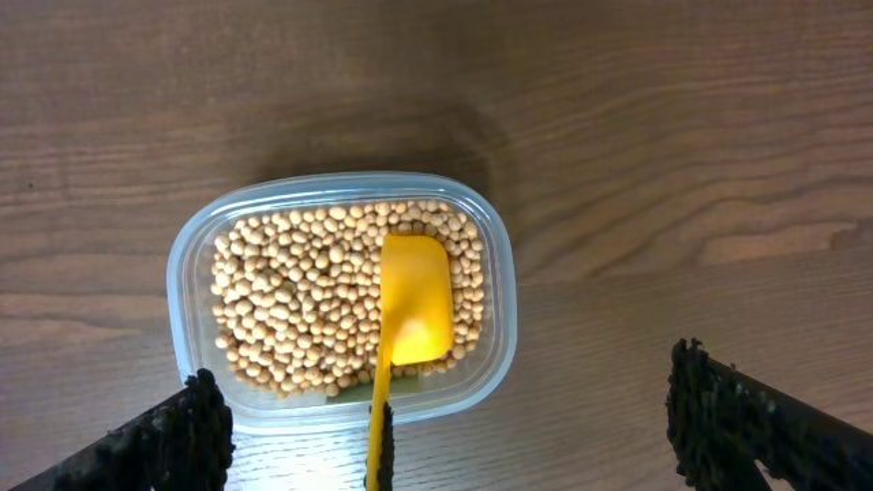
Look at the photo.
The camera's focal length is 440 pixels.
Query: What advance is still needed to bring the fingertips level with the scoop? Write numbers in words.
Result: eleven centimetres
